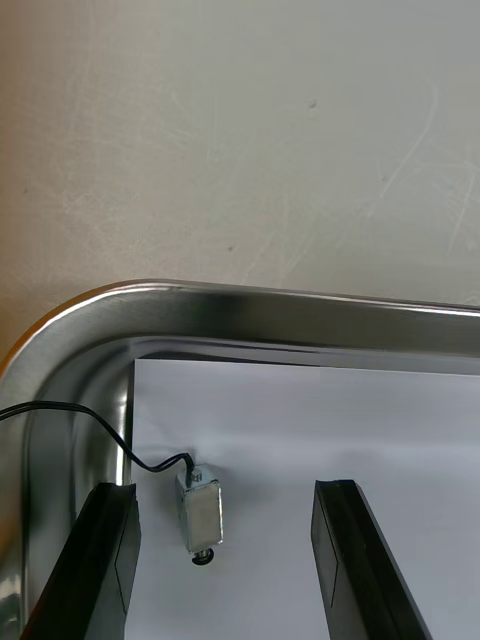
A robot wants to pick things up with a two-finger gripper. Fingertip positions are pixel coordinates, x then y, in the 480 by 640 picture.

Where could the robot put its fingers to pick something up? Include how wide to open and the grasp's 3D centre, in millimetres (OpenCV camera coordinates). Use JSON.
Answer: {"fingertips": [[141, 516], [255, 510]], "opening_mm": 35, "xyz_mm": [-10, 62, 120]}

